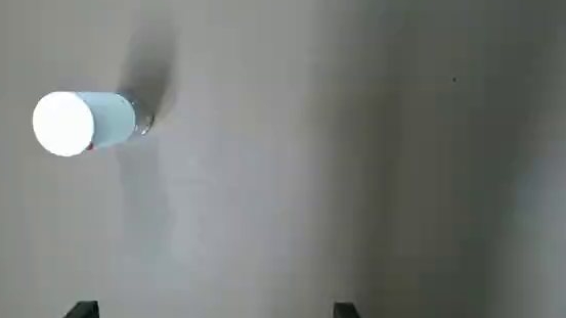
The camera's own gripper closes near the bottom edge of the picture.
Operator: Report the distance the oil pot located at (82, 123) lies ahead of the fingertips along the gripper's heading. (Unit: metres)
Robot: 0.215 m
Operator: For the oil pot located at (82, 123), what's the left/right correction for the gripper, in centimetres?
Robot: left 14.0 cm
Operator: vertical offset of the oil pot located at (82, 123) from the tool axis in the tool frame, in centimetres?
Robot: up 7.5 cm
